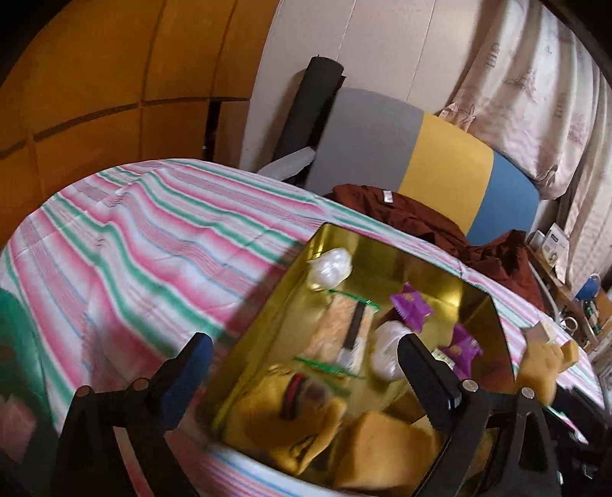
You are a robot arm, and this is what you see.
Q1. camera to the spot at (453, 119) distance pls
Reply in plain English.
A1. The z-distance from the camera to the spot at (453, 119) is 79.7 cm.

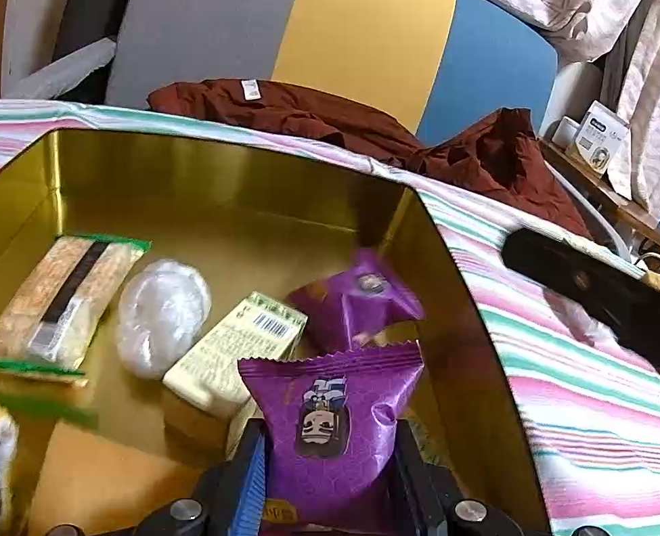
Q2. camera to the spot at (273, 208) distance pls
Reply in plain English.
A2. The z-distance from the camera to the spot at (273, 208) is 30.3 cm.

